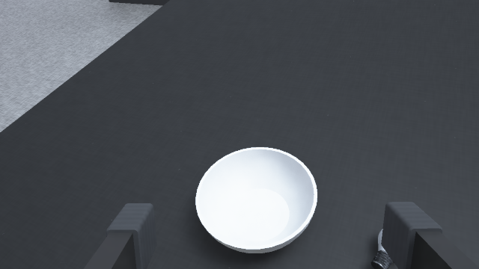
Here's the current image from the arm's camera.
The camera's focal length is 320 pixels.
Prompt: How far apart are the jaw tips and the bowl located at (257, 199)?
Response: ~9.6 in.

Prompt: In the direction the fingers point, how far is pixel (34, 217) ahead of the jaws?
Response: ~9.6 in.

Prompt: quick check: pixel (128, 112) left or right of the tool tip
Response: Left.

